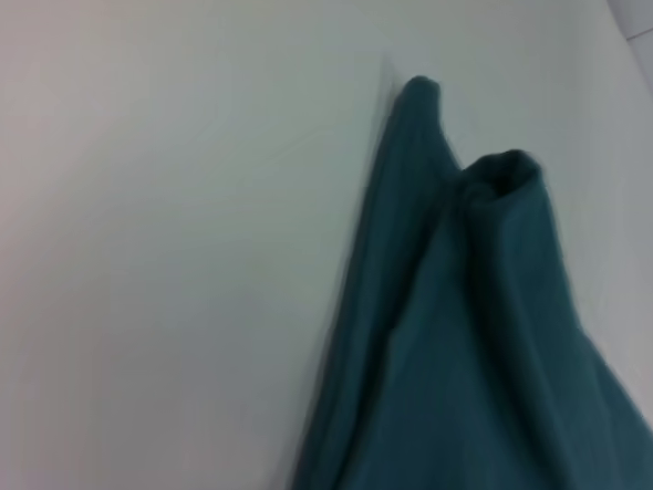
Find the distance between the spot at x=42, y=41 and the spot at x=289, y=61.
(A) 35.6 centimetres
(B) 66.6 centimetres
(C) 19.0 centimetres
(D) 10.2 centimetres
D
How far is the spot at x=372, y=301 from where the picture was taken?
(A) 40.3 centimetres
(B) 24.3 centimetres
B
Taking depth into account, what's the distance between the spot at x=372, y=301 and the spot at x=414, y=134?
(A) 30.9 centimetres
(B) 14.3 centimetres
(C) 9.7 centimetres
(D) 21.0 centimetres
C
